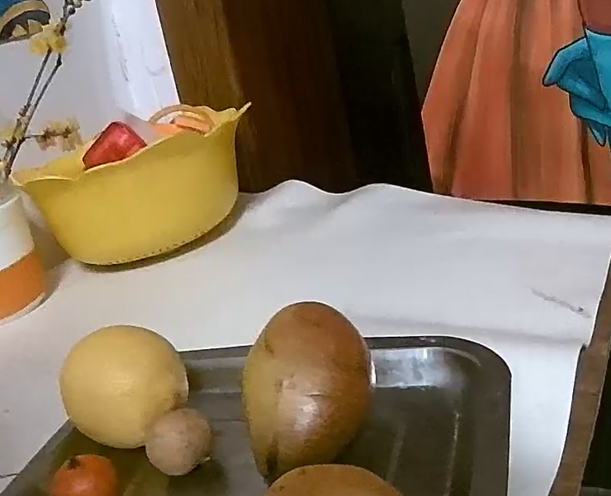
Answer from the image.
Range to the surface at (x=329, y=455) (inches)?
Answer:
~8.4 in
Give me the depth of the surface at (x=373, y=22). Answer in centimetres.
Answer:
~74.1 cm
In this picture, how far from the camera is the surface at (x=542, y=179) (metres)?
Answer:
~0.725 m
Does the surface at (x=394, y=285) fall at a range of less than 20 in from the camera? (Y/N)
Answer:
Y
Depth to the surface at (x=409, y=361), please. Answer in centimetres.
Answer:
~26.4 cm
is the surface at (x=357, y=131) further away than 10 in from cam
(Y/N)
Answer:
Y
